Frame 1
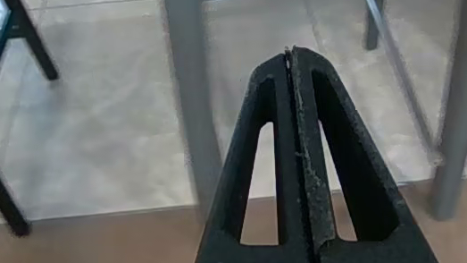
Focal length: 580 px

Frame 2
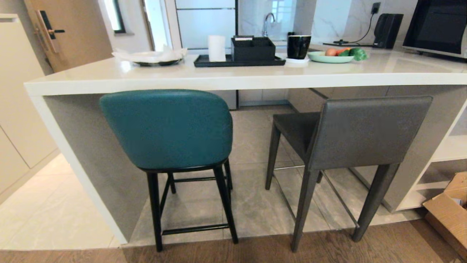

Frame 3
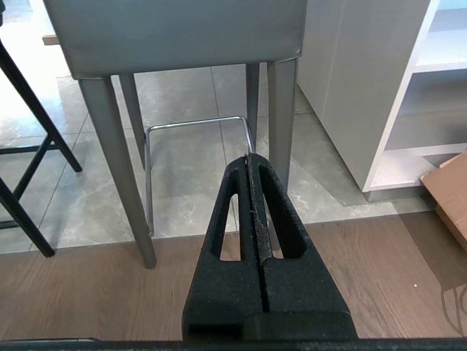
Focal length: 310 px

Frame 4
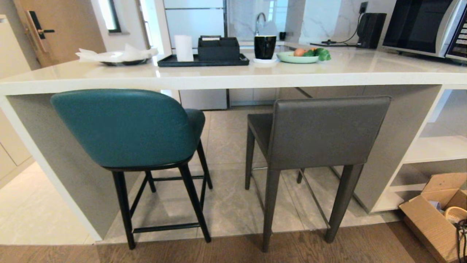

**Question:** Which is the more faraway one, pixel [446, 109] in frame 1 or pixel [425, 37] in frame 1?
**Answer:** That would be pixel [425, 37] in frame 1.

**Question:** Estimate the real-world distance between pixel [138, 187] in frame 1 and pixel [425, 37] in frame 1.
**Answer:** Looks like 70.5 cm.

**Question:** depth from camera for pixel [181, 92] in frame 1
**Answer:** Maybe 68.2 cm.

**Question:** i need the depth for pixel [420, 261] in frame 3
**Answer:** Looks like 89.2 cm.

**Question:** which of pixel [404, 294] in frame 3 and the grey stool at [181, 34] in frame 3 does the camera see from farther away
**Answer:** Pixel [404, 294] in frame 3, by depth.

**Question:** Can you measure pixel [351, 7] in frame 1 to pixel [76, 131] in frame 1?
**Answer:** Roughly 69.0 cm.

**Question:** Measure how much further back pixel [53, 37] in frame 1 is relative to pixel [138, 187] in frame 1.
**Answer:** 31.5 cm, approximately.

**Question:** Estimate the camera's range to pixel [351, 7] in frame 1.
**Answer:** Approximately 134.4 cm.

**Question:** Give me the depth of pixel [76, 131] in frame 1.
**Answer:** That's 111.0 cm.

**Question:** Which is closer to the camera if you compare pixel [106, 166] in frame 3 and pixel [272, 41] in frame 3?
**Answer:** Pixel [272, 41] in frame 3 is the nearer one.

